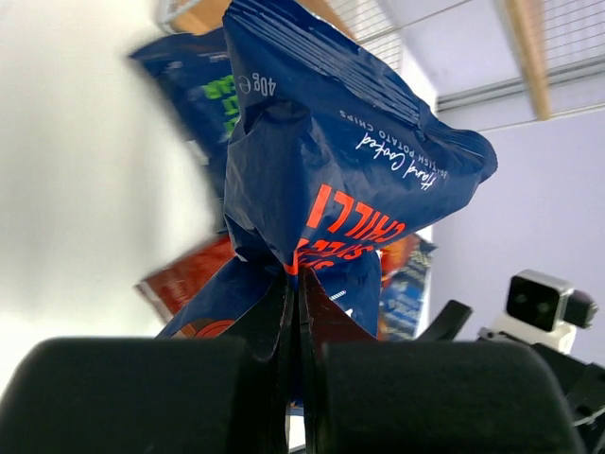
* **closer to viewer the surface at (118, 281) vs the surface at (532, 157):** The surface at (118, 281)
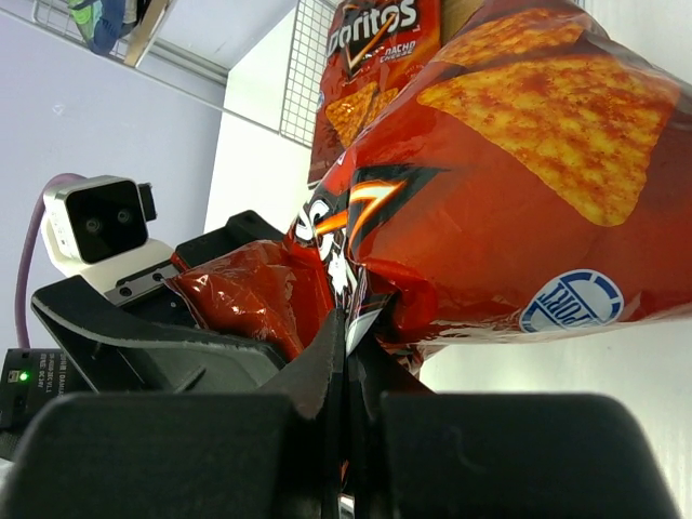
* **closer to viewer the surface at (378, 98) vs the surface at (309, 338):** The surface at (309, 338)
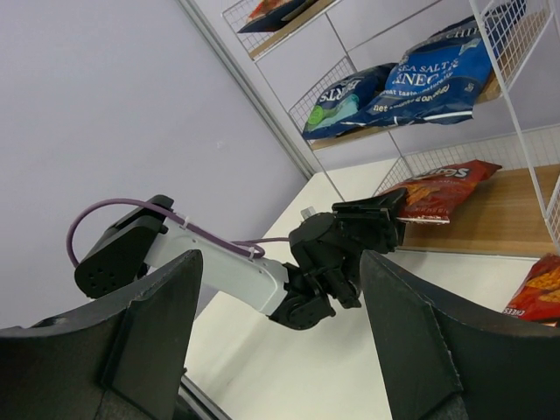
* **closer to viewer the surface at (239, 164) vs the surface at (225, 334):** The surface at (225, 334)
